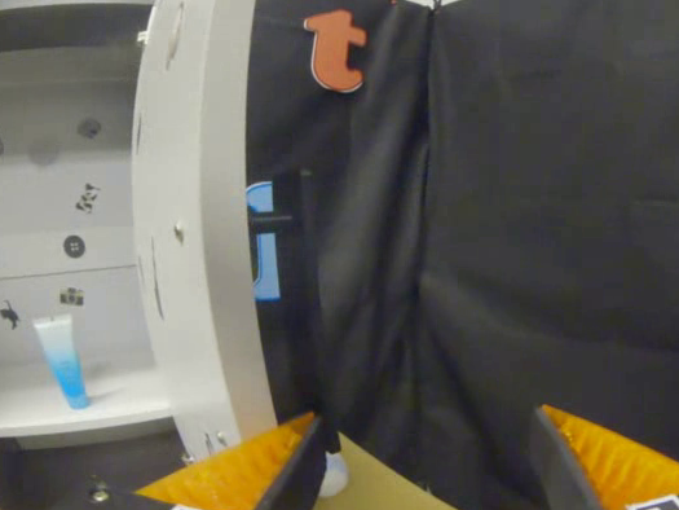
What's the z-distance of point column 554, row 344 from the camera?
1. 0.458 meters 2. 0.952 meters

2. 0.952 meters

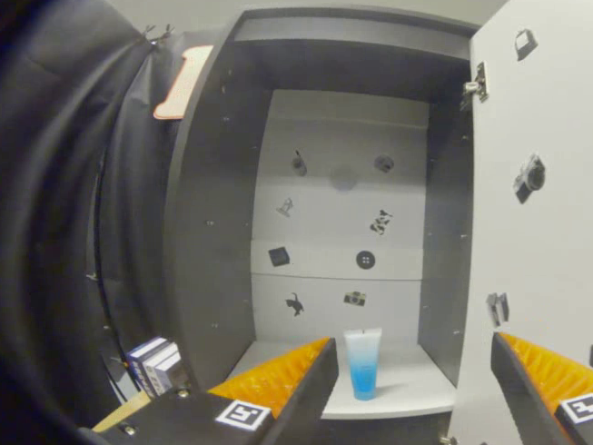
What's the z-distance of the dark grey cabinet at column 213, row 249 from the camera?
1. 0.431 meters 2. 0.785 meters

1. 0.431 meters

